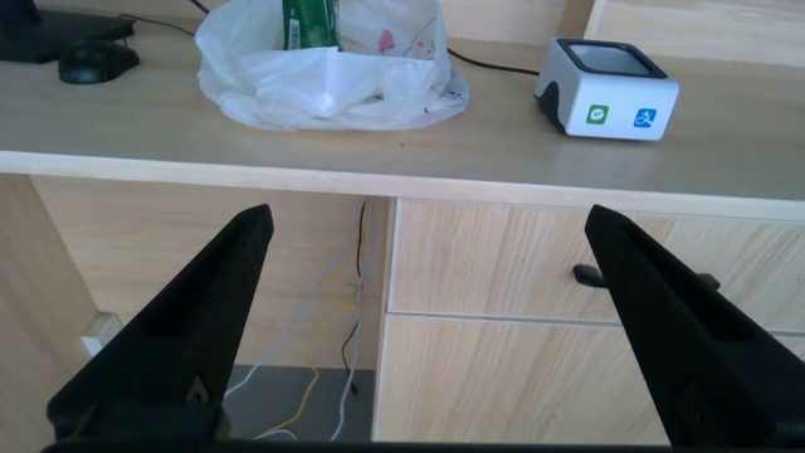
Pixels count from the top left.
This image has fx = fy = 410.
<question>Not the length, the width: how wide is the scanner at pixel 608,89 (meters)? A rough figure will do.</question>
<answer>0.13</answer>
